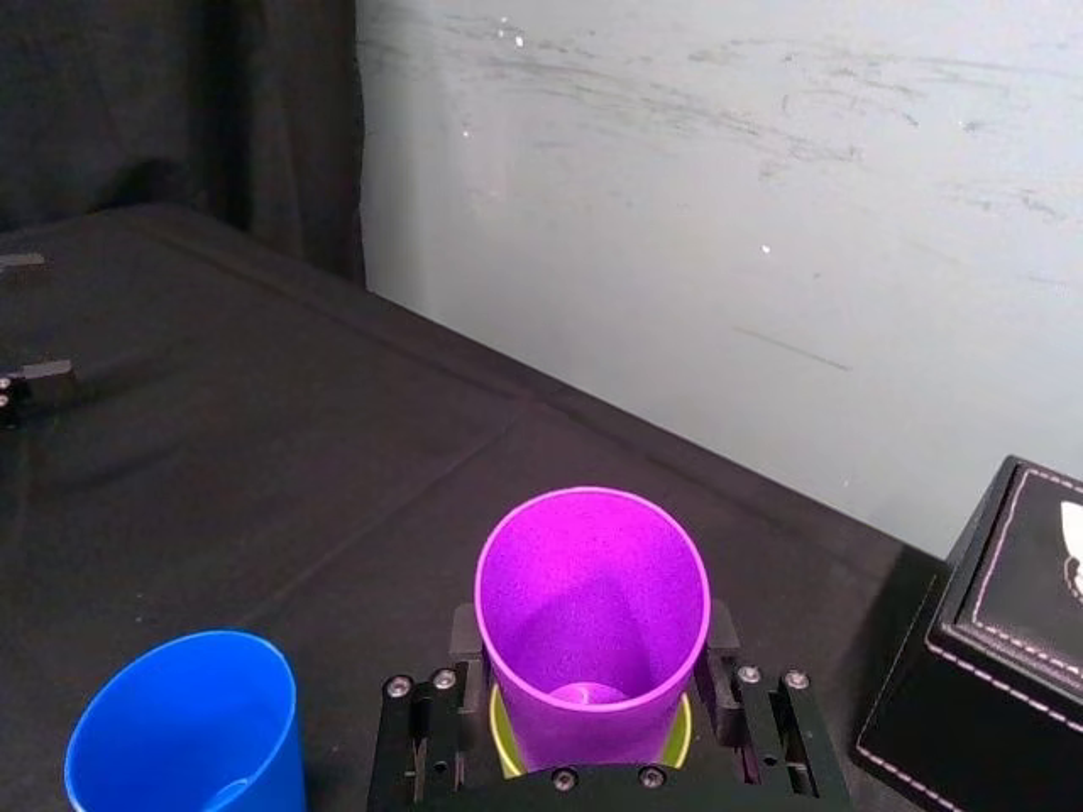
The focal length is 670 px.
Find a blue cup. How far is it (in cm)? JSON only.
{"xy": [183, 726], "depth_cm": 23.6}
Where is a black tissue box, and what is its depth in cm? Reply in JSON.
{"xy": [999, 662], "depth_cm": 21.7}
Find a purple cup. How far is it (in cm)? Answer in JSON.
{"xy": [593, 618], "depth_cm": 20.1}
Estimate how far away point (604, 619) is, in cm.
20.0
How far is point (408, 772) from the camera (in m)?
0.138
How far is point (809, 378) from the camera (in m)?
0.655
